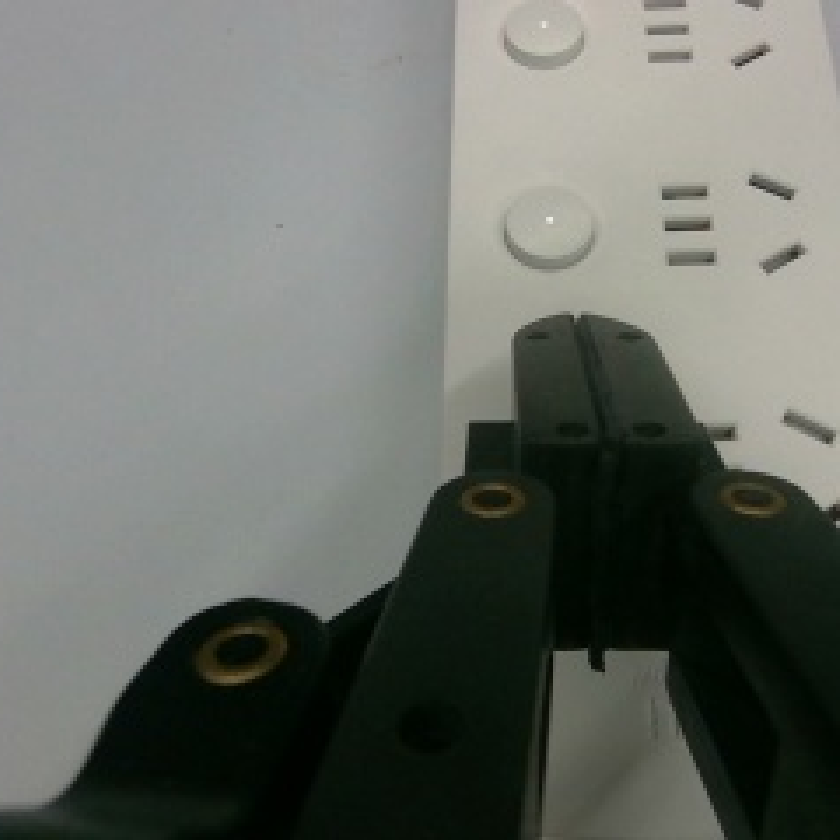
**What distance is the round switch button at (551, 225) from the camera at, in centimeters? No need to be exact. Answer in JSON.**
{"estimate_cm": 13}

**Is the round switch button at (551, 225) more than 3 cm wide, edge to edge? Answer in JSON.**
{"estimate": false}

